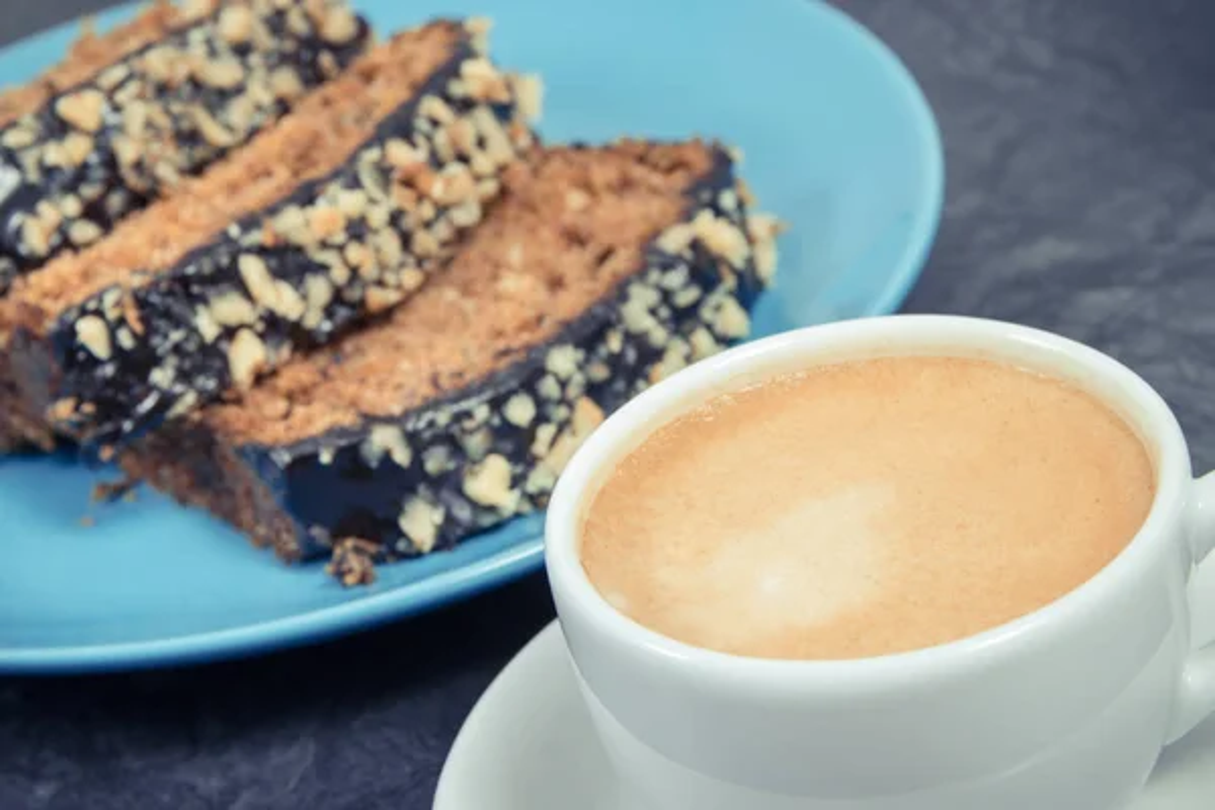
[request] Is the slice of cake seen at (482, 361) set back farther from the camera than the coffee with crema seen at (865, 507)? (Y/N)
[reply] Y.
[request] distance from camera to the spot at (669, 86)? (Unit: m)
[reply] 0.54 metres or so.
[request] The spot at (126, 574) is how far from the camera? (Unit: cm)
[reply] Looks like 44 centimetres.
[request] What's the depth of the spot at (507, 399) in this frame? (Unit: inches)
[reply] 17 inches, roughly.
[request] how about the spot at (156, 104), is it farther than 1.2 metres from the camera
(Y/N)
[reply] N.
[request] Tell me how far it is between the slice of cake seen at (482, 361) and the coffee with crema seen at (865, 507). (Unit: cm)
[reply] Best guess: 14 centimetres.
